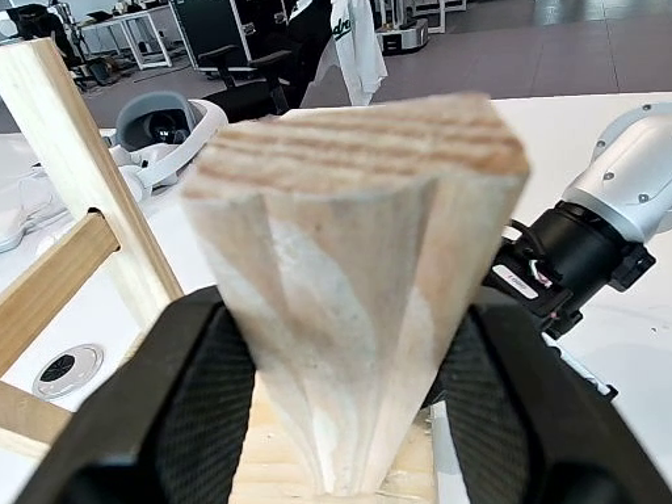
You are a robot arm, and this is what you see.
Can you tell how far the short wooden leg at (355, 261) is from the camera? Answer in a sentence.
Along the camera's viewing axis, the short wooden leg at (355, 261) is 6.4 cm out.
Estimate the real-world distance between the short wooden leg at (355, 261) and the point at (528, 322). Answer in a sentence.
The short wooden leg at (355, 261) and the point at (528, 322) sit about 3.3 cm from each other.
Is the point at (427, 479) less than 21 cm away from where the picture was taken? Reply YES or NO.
YES
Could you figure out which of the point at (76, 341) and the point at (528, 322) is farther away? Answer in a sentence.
For the point at (76, 341) versus the point at (528, 322), the deeper object is the point at (76, 341).
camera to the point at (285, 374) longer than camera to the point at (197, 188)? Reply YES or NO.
YES
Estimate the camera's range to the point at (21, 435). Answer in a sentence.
The depth of the point at (21, 435) is 16.6 cm.
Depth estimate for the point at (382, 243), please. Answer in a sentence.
The distance between the lens and the point at (382, 243) is 6.2 cm.
